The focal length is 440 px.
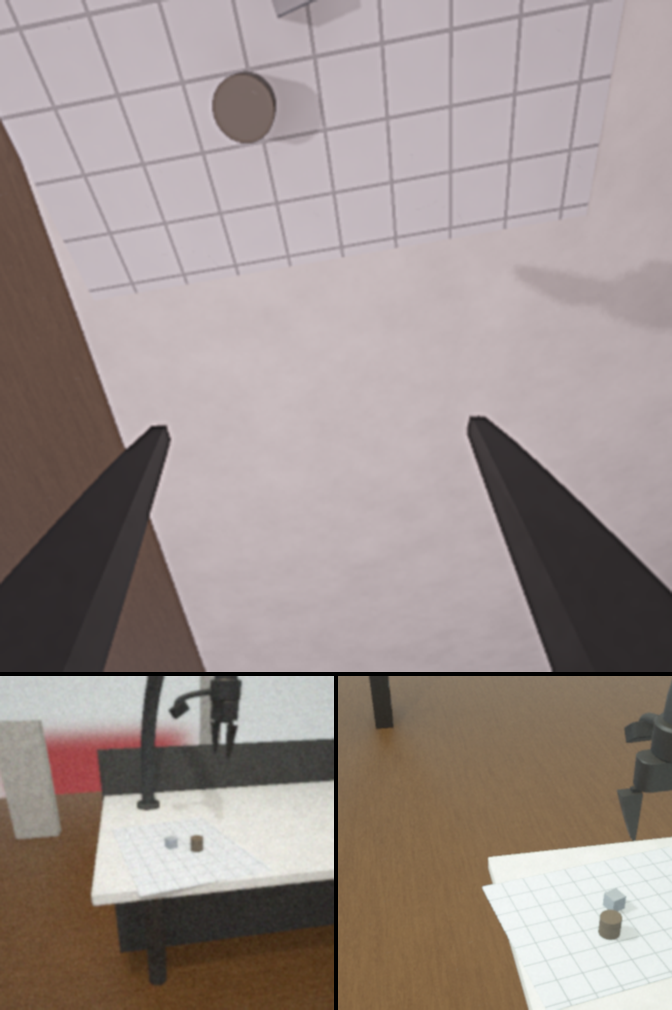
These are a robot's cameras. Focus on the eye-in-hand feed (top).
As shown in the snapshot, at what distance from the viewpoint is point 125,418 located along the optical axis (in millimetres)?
422

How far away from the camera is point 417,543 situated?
1.894 ft

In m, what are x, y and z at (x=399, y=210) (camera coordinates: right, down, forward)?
(0.047, -0.094, 0.330)

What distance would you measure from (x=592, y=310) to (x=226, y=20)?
362 millimetres

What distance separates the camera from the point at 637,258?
372 mm

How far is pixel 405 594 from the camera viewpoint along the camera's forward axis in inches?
25.49

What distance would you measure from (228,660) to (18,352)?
3.853 ft

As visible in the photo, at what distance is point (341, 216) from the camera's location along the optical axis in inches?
12.90

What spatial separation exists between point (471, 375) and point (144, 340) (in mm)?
303

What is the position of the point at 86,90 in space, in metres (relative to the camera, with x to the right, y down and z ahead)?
(-0.157, -0.155, 0.269)

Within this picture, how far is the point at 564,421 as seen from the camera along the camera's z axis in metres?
0.472

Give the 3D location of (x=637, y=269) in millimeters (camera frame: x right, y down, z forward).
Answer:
(252, -55, 378)

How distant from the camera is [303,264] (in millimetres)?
349

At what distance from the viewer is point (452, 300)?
379 mm

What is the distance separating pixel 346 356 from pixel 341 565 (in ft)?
1.150

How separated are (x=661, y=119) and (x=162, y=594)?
267.3 cm

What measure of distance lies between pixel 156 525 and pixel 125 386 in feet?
0.711

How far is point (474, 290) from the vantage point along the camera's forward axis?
0.375 meters
